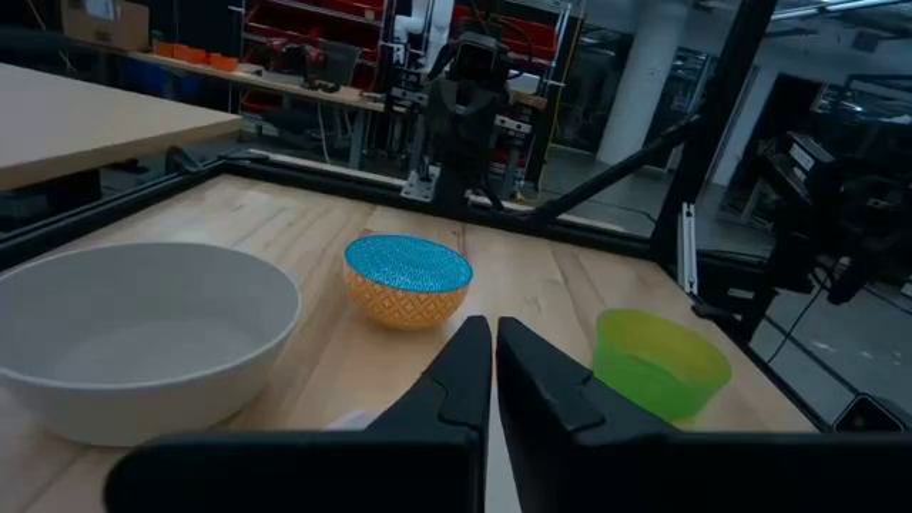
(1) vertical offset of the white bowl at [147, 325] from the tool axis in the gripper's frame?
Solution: Down by 4.5in.
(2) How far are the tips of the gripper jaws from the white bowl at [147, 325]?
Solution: About 14.1in.
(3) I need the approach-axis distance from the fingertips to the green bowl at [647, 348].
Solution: About 12.8in.
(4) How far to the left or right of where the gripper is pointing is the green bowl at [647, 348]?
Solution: Right by 7.3in.
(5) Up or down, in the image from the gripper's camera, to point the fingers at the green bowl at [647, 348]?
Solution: Down.
